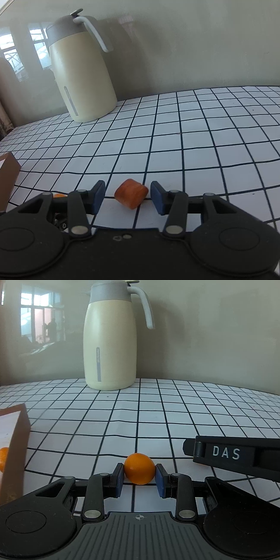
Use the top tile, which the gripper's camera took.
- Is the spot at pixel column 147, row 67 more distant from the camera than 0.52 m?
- No
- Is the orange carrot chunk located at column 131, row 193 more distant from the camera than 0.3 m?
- No
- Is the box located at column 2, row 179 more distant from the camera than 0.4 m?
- No
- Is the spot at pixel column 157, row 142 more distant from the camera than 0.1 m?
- Yes
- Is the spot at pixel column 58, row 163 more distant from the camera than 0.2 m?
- Yes
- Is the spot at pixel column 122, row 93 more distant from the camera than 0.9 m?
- No
